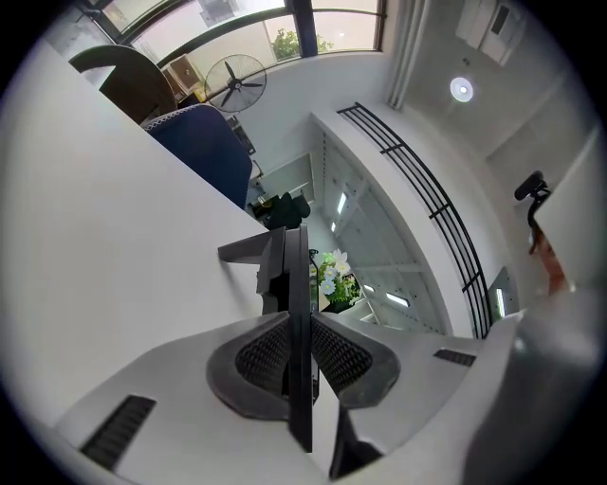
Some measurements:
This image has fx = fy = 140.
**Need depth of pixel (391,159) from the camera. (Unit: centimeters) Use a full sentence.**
Pixel (391,159) has a depth from the camera of 223 centimeters.

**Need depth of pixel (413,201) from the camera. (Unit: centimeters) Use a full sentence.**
Pixel (413,201) has a depth from the camera of 189 centimeters.

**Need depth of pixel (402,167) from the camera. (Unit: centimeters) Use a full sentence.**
Pixel (402,167) has a depth from the camera of 218 centimeters.

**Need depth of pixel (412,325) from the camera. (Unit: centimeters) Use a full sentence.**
Pixel (412,325) has a depth from the camera of 322 centimeters.

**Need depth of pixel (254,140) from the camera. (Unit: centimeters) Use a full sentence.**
Pixel (254,140) has a depth from the camera of 255 centimeters.

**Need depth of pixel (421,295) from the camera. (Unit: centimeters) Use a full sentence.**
Pixel (421,295) has a depth from the camera of 248 centimeters.

